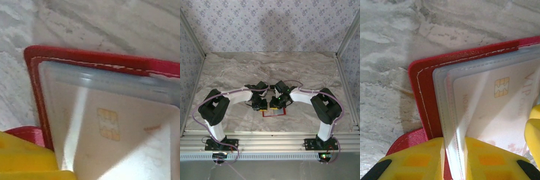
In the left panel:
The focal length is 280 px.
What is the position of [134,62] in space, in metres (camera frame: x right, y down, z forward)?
(0.014, -0.008, 0.087)

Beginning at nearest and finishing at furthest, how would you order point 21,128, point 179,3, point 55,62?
point 179,3, point 55,62, point 21,128

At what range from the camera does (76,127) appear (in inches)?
4.26

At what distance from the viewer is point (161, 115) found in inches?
3.11

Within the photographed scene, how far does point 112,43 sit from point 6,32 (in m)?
0.059

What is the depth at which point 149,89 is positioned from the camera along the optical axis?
80 millimetres

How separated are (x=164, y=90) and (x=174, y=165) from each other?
0.90 inches

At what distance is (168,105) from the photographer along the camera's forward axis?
77 mm

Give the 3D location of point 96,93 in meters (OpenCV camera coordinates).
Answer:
(0.003, 0.001, 0.095)

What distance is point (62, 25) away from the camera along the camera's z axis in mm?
107

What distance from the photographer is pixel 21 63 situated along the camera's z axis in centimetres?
13.4

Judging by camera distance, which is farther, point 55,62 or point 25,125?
point 25,125

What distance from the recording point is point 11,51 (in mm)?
136

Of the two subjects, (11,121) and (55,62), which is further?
(11,121)

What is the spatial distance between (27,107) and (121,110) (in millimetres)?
68

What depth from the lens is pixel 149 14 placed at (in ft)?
0.261

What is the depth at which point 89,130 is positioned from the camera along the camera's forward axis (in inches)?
4.08

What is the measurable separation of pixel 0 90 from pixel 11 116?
1.5cm

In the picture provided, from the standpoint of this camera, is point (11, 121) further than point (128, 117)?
Yes

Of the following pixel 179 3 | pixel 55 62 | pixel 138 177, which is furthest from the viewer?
pixel 55 62

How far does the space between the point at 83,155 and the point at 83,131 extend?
0.44 inches

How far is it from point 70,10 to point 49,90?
3.1cm

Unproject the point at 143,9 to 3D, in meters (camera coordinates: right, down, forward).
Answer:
(0.015, -0.023, 0.081)
